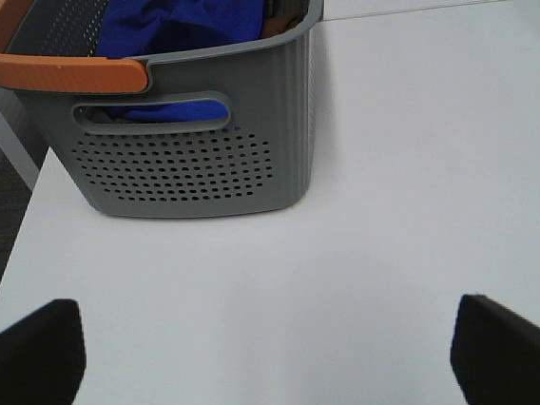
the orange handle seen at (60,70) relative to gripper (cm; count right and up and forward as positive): (-13.7, 4.5, 23.3)
